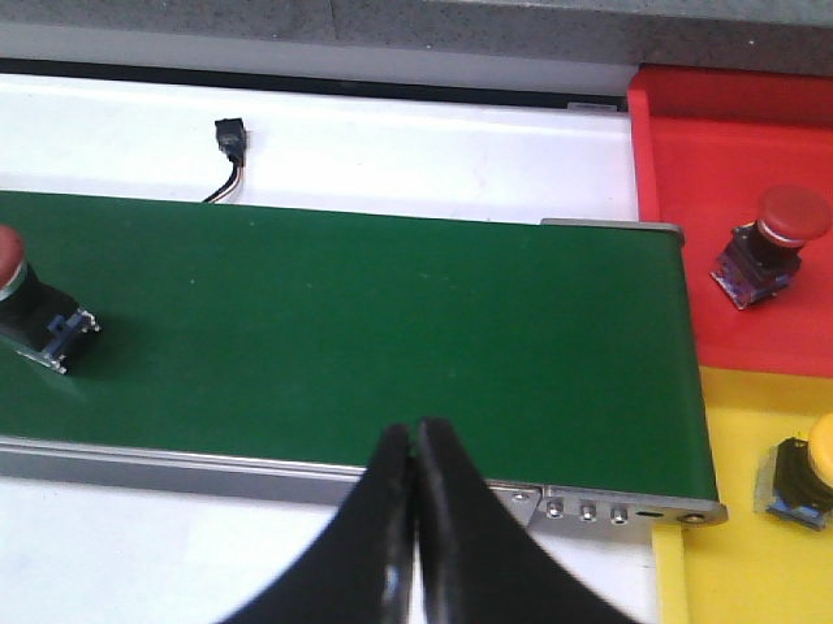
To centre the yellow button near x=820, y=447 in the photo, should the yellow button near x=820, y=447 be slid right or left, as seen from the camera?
Left

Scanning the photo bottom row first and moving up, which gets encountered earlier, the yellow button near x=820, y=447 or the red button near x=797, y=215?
The yellow button

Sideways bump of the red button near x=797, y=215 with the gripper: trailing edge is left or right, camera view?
Left

